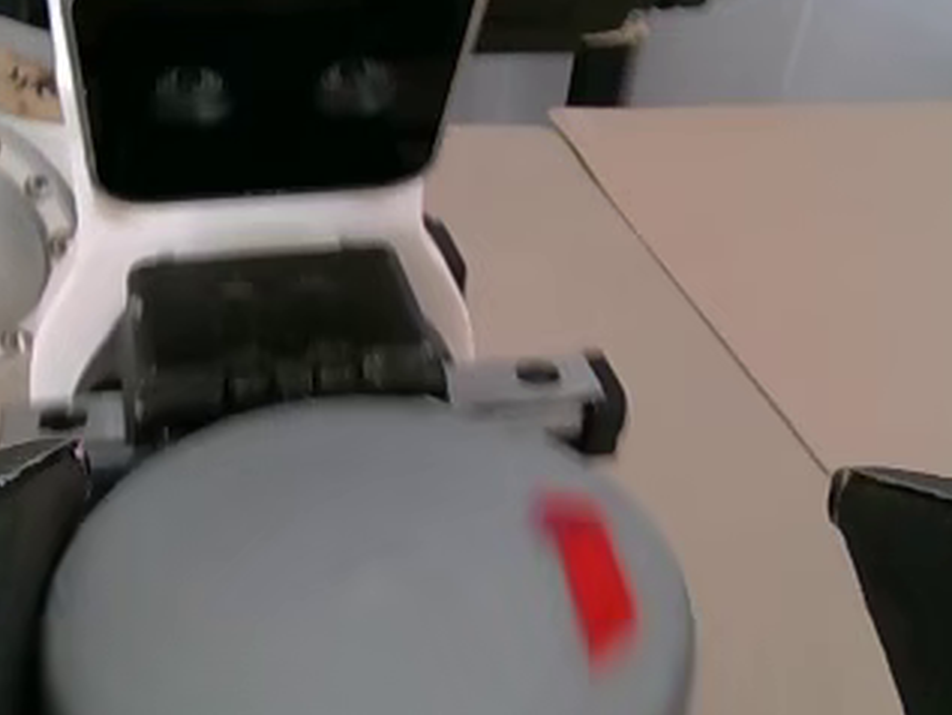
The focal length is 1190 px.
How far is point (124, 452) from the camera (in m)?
0.13
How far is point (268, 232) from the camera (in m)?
0.15
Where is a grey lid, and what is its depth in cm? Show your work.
Position in the image: (367, 662)
Opposite edges: (46, 666), (689, 666)
Apparent size = 689 - 46 = 643 px
Actual size ≈ 4.3 cm
Depth = focal length * actual size / apparent size = 1190 * 4.3 / 643 = 8.0 cm
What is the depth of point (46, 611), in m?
0.08
